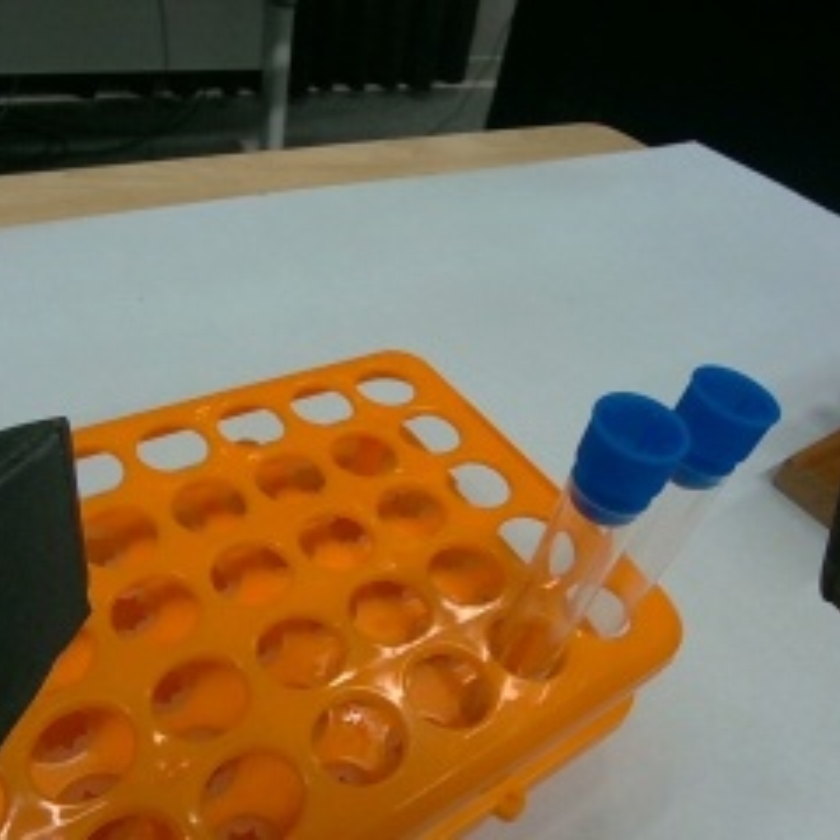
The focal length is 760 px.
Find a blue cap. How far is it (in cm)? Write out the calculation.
Location: (635, 439)
Endpoints: (595, 520), (653, 404)
Span in pixels = √((653 − 595)² + (520 − 404)²) = 130 px
True span ≈ 2.2 cm
Depth = focal length × true span ÷ span in pixels = 760 × 2.2 ÷ 130 = 12.9 cm
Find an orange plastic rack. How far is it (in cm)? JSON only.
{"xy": [281, 701], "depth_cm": 14.9}
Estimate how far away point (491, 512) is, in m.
0.198
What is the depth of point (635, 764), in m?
0.202
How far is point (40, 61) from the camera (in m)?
1.503
